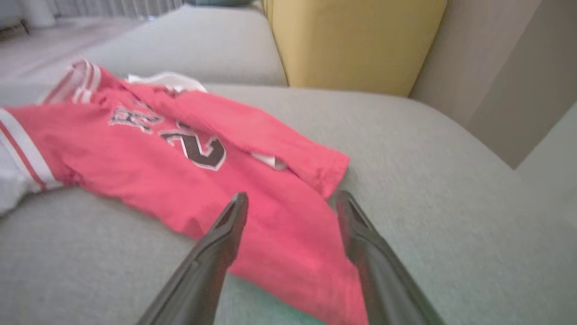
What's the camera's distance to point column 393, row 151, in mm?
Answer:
272 millimetres or so.
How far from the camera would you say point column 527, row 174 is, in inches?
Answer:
Its depth is about 21.1 inches.
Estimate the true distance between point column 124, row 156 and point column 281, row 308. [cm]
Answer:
I'd say 18.6 centimetres.
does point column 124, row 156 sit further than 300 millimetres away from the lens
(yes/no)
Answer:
no
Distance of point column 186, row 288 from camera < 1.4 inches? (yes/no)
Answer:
no
